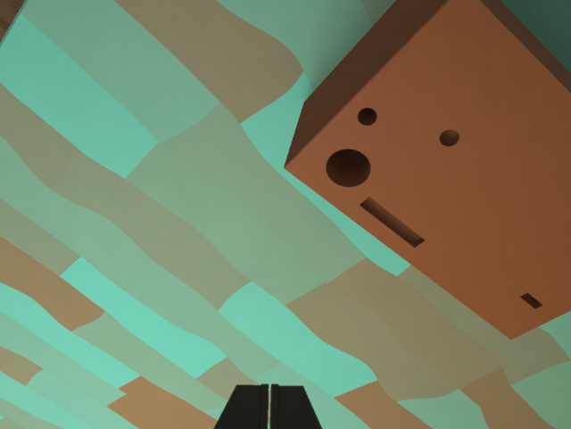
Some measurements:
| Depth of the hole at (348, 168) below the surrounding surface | 26 millimeters |
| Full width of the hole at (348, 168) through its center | 21 millimeters |
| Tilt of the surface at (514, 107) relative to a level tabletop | 0° |
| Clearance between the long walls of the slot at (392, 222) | 7 millimeters |
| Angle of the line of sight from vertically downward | 39° |
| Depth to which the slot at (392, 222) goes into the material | 5 millimeters |
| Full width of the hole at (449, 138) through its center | 8 millimeters |
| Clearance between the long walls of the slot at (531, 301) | 5 millimeters |
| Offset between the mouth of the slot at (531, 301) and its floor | 7 millimeters |
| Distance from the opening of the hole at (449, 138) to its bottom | 5 millimeters |
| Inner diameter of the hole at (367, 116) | 8 millimeters |
